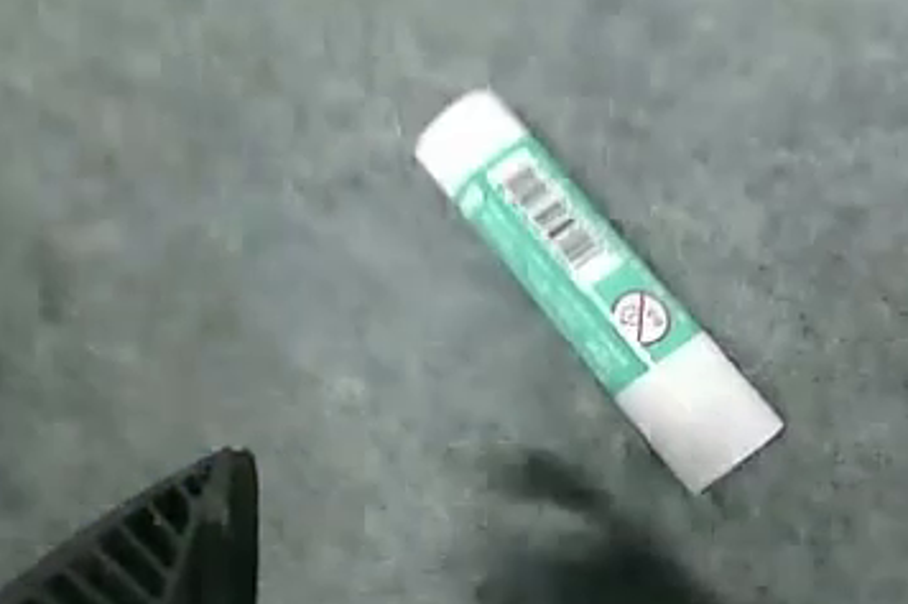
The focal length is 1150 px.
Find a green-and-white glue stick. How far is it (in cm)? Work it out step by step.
Position in the image: (598, 291)
Edge pixels: (442, 113), (741, 462)
Size in the image = √((741 - 442)² + (462 - 113)²) = 460 px
Actual size ≈ 8.4 cm
Depth = focal length × actual size / size in the image = 1150 × 8.4 / 460 = 21.0 cm
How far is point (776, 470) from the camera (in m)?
0.21
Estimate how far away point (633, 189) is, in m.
0.23
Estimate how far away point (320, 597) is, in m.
0.20
